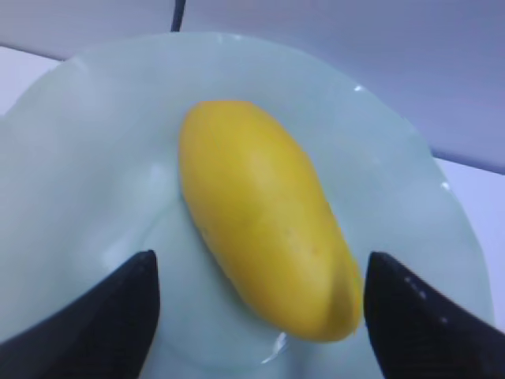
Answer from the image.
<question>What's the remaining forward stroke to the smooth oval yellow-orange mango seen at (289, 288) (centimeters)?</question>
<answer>Approx. 0.8 cm</answer>
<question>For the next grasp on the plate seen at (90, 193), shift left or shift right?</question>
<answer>Left</answer>
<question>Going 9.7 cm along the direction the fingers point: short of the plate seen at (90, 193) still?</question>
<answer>No</answer>
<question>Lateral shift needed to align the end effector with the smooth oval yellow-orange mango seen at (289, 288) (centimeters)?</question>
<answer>1.0 cm to the right</answer>
